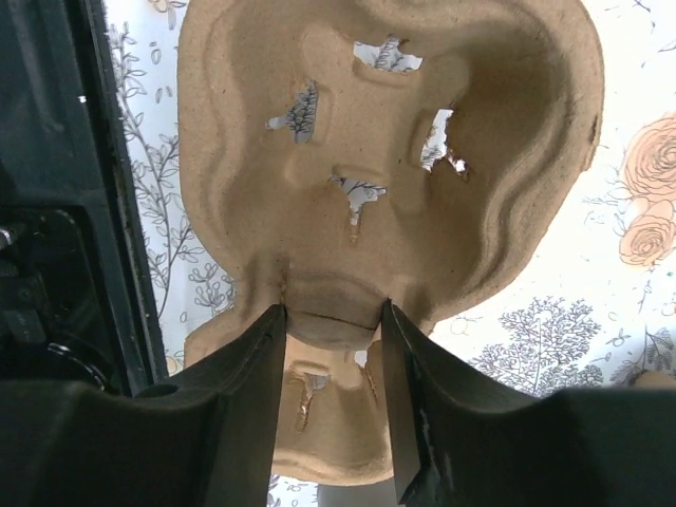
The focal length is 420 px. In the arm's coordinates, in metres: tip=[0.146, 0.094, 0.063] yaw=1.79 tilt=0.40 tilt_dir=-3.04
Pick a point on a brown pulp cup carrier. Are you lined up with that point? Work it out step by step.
Brown pulp cup carrier: pixel (514, 66)
Spot straight below the gripper: (334, 311)
Gap right in the image: about 0.047 m
Gap up in the image: about 0.081 m
Image right, in the arm's axes = (cos(yaw), sin(yaw)) = (cos(1.79), sin(1.79)) = (-0.217, 0.976)
Image up, in the arm's axes = (-sin(yaw), cos(yaw)) = (-0.976, -0.217)
Move = gap right * image right + gap up * image up = 0.047 * (-0.217, 0.976) + 0.081 * (-0.976, -0.217) = (-0.089, 0.028) m
Target = tip + move = (0.146, 0.094) + (-0.089, 0.028) = (0.057, 0.122) m
Length of the move = sqrt((-0.089)^2 + 0.028^2) = 0.093 m
Lined up (within 0.02 m)? 0.093 >= 0.02, so no
